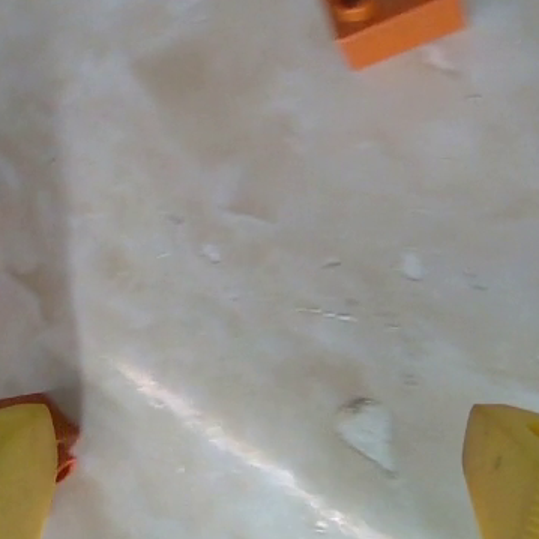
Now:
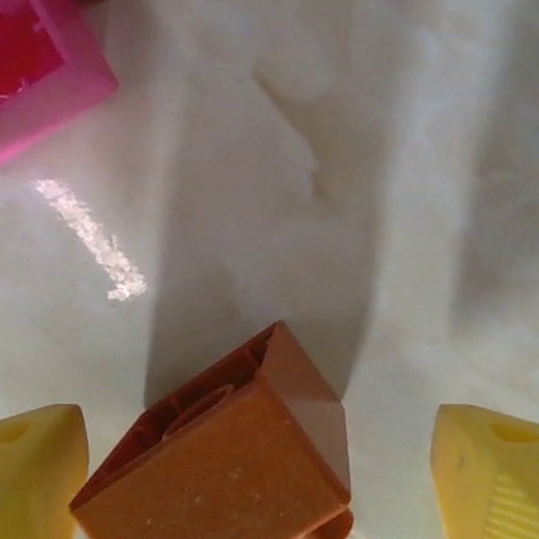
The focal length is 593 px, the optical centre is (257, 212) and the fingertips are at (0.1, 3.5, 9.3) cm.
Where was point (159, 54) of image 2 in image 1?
out of view
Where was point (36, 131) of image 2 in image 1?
out of view
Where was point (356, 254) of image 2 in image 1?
[69, 341]
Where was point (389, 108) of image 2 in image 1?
[66, 260]
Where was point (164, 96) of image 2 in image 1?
out of view
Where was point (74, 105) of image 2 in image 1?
out of view
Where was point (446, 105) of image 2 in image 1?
[89, 248]
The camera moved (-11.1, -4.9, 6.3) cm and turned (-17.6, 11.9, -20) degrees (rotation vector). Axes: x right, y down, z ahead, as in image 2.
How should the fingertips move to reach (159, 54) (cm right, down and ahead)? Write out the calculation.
In image 1: out of view, so can't triangulate
Estimated depth ~ 10.3 cm
Right of the camera = (x - centre x) * depth / focal length = (159 - 257) * 10.3 / 593 = -1.7 cm
Down from the camera = (y - centre y) * depth / focal length = (54 - 212) * 10.3 / 593 = -2.7 cm
Offset = (right, down, depth) - fingertips = (-1.7, -2.7, 10.3) - (0.1, 3.5, 9.3) = (-1.8, -6.2, 1.0) cm
Between the fingers? no
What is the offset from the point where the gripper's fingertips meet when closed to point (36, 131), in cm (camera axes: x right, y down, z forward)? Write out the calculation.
In image 1: out of view, so can't triangulate
Estimated depth ~ 9.8 cm
Right of the camera = (x - centre x) * depth / focal length = (36 - 257) * 9.8 / 593 = -3.7 cm
Down from the camera = (y - centre y) * depth / focal length = (131 - 212) * 9.8 / 593 = -1.3 cm
Offset = (right, down, depth) - fingertips = (-3.7, -1.3, 9.8) - (0.1, 3.5, 9.3) = (-3.8, -4.8, 0.5) cm
Between the fingers? no
